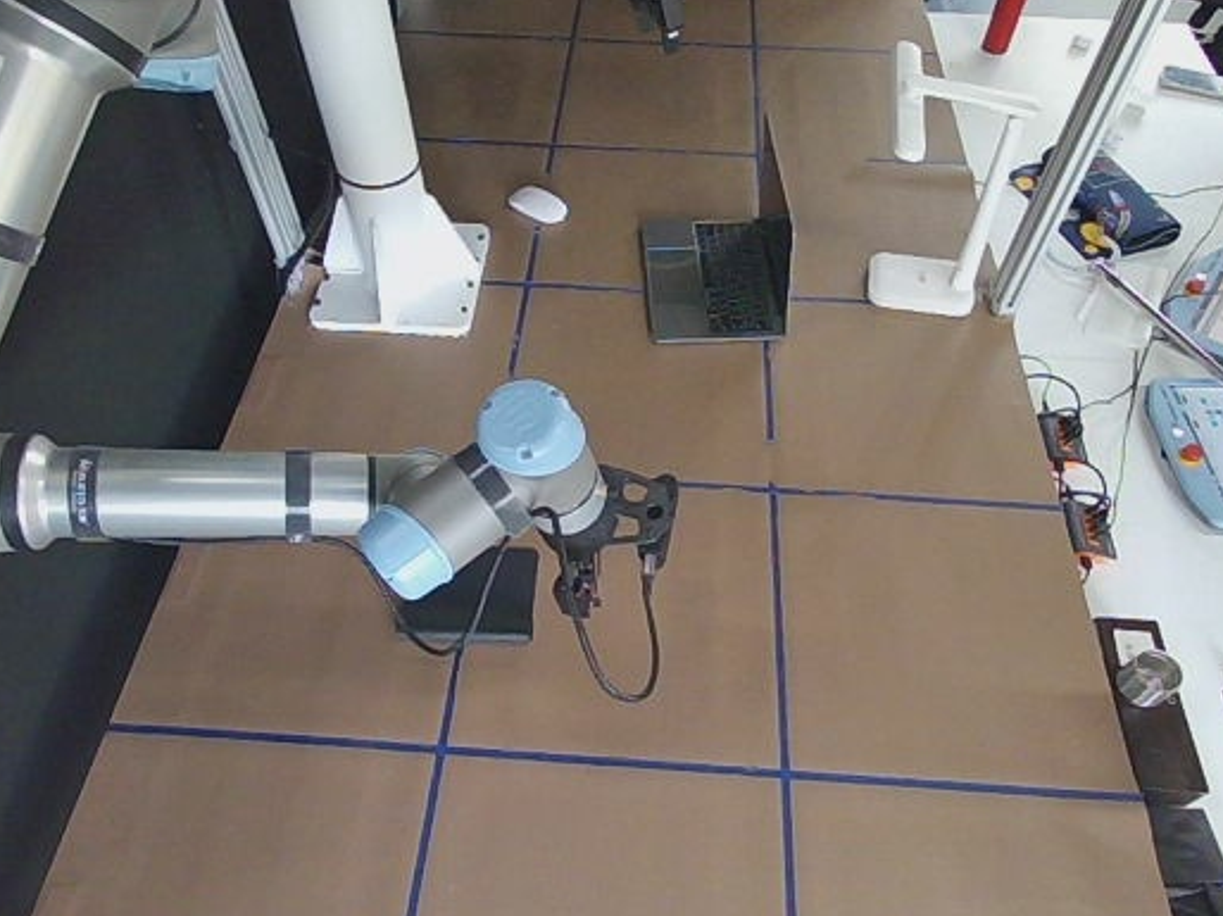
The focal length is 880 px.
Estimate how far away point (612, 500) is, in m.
0.782
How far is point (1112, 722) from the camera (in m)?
1.044
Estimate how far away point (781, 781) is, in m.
1.003
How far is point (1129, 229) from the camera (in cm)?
169.8
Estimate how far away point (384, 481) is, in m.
0.772
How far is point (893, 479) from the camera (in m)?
1.253
